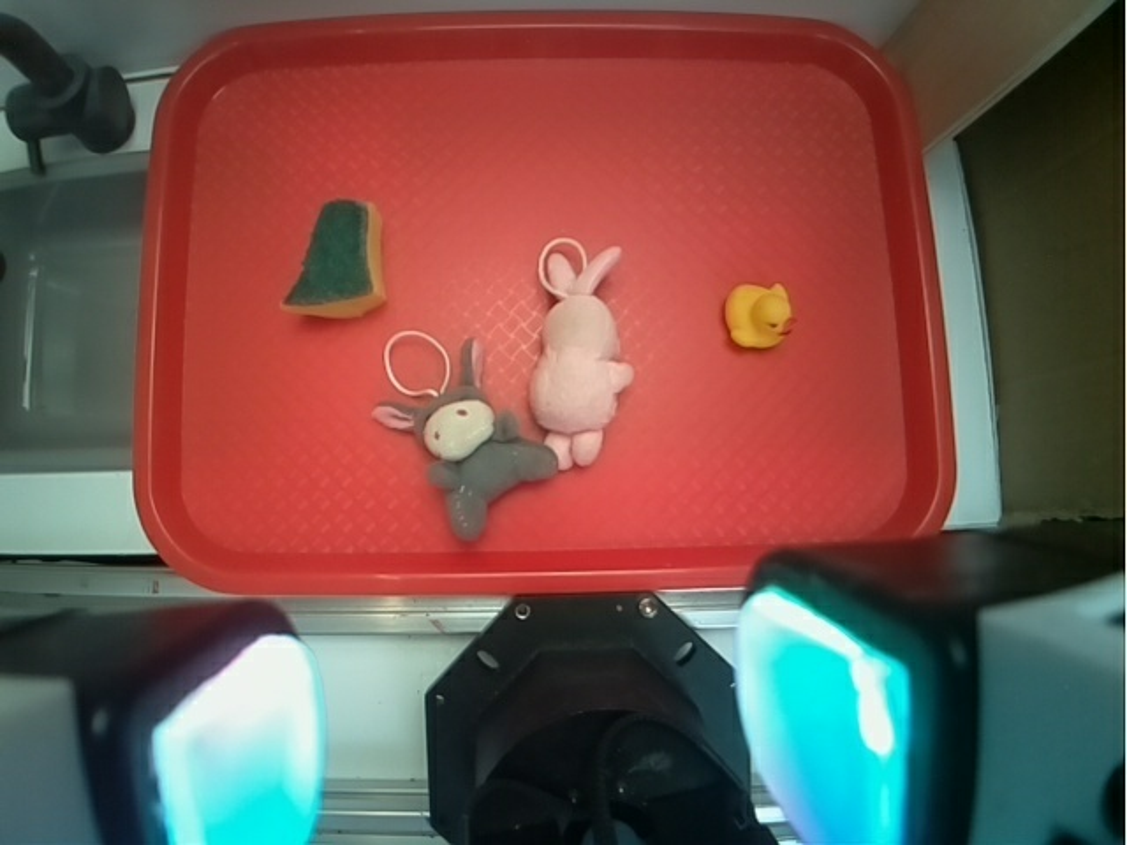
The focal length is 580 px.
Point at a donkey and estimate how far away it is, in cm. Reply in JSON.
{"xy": [467, 444], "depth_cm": 27.1}
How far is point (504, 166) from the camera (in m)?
0.30
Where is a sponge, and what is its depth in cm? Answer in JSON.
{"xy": [340, 259], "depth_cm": 26.6}
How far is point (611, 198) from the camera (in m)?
0.30
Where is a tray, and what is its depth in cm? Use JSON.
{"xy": [738, 106], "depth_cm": 30.6}
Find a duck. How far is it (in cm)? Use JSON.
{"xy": [758, 317], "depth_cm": 28.6}
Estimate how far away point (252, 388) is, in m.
0.29
